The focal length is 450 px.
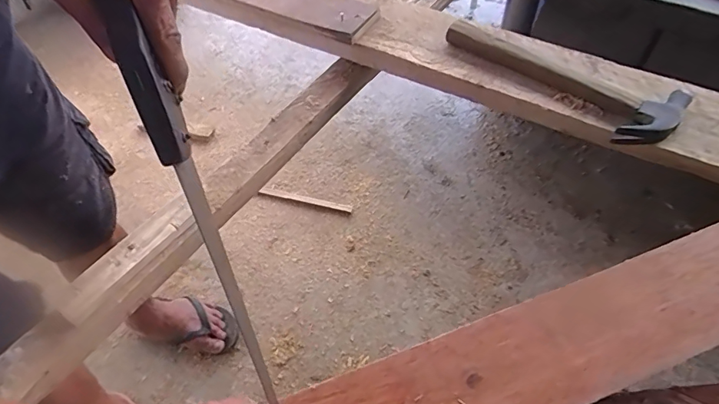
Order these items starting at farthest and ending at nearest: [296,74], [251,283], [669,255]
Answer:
1. [296,74]
2. [251,283]
3. [669,255]

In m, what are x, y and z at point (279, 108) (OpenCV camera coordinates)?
(-0.266, -0.313, 1.503)

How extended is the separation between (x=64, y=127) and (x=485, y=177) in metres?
1.027

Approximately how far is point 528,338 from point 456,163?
941mm

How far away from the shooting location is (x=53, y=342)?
0.504 meters

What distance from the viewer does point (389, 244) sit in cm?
113.4

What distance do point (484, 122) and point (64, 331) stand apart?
4.079ft

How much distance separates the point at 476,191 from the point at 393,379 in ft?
2.996

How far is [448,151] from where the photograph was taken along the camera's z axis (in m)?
1.357

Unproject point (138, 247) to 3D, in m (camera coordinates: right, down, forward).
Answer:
(-0.273, 0.057, 0.555)

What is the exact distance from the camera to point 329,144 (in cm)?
138.7

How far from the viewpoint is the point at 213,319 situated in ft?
3.248

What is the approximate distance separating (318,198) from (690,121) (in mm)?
854

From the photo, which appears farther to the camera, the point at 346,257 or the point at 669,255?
the point at 346,257

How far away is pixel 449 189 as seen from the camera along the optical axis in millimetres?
1258

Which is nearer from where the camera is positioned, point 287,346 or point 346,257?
point 287,346

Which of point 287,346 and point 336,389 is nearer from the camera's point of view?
point 336,389

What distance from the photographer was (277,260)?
1.123 meters

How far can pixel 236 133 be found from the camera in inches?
55.86

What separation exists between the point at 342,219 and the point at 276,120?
52.0 centimetres

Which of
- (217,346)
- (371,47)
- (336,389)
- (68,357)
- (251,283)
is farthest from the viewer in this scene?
(251,283)

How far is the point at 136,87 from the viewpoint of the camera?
281 mm

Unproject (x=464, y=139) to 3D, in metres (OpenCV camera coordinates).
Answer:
(0.328, -0.196, 1.402)
